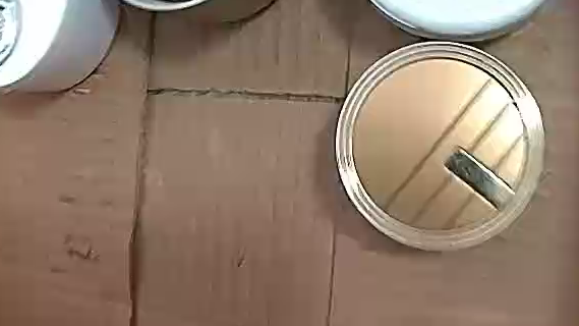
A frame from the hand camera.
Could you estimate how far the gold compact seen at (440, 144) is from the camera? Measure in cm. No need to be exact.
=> 19 cm
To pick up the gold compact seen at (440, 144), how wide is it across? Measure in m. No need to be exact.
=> 0.06 m
